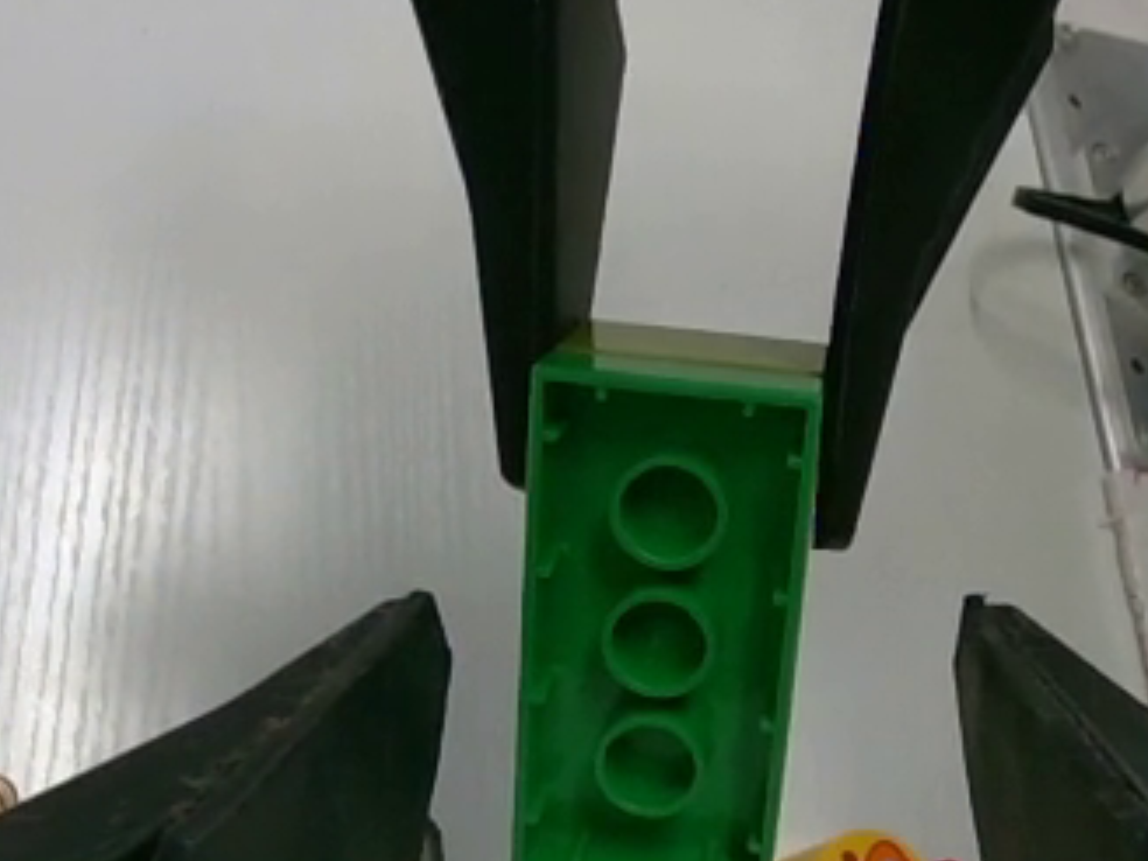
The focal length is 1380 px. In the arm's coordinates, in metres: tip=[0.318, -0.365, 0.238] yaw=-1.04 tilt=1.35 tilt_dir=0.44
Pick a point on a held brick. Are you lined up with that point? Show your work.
Held brick: at (659, 705)
Where the gripper would land, going straight down: (662, 673)
Gap right in the image ≈ 0.001 m
Gap up in the image ≈ -0.002 m
Image right, in the arm's axes = (cos(yaw), sin(yaw)) = (cos(-1.04), sin(-1.04)) = (0.506, -0.862)
Image up, in the arm's axes = (-sin(yaw), cos(yaw)) = (0.862, 0.506)
Move = gap right · image right + gap up · image up = 0.001 · (0.506, -0.862) + (-0.002) · (0.862, 0.506) = (-0.001, -0.002) m
New position = tip + move = (0.318, -0.365) + (-0.001, -0.002) = (0.317, -0.367) m
Distance to move = √((-0.001)² + (-0.002)²) = 0.002 m
Lined up (within 0.02 m)? 0.002 < 0.02, so yes
